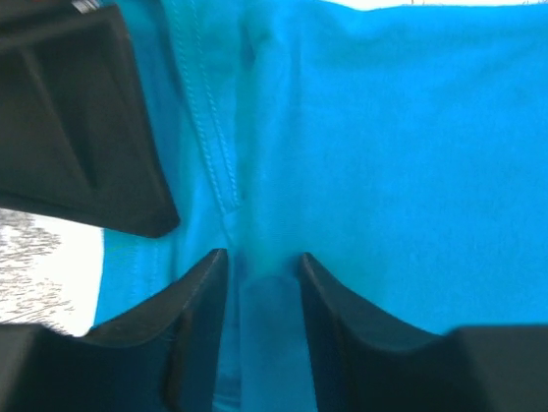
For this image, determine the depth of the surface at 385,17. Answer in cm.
Approximately 15.0 cm.
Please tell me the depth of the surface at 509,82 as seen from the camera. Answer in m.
Estimated at 0.157 m.
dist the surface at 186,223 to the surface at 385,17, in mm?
It's about 112 mm.
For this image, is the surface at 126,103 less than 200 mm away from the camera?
yes
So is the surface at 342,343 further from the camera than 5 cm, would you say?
yes
